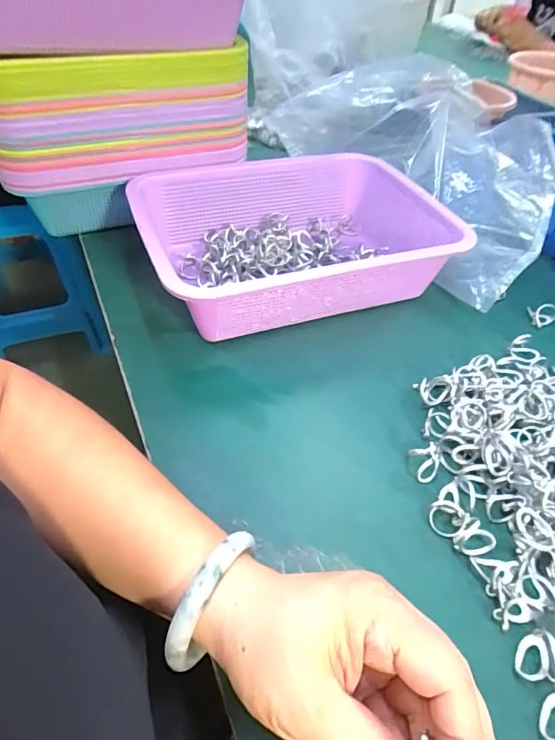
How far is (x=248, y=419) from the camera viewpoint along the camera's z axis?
38.2 cm

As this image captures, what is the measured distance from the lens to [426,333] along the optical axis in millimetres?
466

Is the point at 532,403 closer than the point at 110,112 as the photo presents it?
Yes

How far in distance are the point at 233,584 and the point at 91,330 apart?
4.346 ft

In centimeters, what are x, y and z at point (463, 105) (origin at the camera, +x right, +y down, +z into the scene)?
(23.2, -33.1, 58.3)

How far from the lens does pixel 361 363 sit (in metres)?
0.432

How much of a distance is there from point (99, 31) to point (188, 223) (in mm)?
220

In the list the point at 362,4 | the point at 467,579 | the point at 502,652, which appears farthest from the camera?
the point at 362,4

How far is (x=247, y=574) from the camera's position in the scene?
21.6 cm

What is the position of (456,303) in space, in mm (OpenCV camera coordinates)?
(189, -70, 492)

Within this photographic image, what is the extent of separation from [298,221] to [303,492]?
0.355 meters

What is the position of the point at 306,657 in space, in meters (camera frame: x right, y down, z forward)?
(0.011, 0.111, 0.181)

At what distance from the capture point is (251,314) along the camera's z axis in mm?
408

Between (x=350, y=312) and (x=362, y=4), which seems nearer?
(x=350, y=312)

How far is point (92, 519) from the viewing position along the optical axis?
9.45 inches

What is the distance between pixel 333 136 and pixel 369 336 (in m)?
0.393

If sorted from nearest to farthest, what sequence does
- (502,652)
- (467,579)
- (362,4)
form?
(502,652) < (467,579) < (362,4)

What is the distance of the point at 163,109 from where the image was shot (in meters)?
0.462

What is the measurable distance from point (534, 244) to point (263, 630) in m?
0.480

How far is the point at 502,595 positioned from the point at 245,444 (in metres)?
0.199

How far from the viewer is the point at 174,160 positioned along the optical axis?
0.498 meters

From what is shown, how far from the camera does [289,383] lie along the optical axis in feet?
1.331

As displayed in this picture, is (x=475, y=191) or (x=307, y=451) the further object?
(x=475, y=191)
